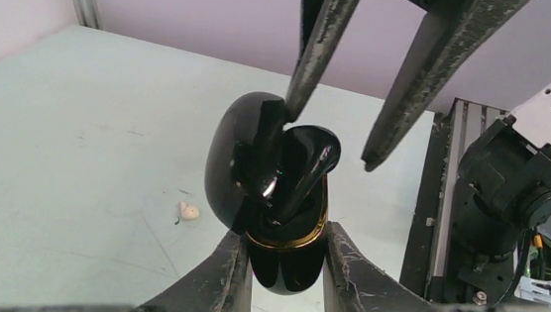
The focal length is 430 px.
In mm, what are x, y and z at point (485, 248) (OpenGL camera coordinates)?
(222, -97, -432)

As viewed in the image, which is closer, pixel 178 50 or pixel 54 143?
pixel 54 143

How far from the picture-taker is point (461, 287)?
415mm

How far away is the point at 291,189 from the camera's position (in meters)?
0.113

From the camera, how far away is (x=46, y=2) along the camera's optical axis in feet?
2.629

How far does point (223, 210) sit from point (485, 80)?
0.682 meters

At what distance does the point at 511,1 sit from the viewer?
113mm

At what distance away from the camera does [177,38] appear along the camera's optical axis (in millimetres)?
849

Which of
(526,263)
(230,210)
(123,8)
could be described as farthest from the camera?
(123,8)

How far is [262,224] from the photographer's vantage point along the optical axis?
110 millimetres

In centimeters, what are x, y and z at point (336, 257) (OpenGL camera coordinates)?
(1.6, -2.6, -10.7)

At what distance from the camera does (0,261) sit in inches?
17.11

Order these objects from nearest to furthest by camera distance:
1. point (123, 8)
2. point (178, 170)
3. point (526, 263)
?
1. point (526, 263)
2. point (178, 170)
3. point (123, 8)

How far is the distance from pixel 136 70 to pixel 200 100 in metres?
0.142

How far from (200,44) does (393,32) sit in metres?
0.366

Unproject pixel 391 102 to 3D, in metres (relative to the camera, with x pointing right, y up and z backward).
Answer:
(0.036, 0.016, -0.131)

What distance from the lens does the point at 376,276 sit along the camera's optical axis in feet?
0.306

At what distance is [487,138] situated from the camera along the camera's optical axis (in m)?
0.394

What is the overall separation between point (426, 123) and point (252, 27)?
1.145 feet

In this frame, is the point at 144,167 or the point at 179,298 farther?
the point at 144,167

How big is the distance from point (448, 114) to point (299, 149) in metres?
0.681

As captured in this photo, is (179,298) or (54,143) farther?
(54,143)

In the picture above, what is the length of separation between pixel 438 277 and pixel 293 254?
37.8 cm
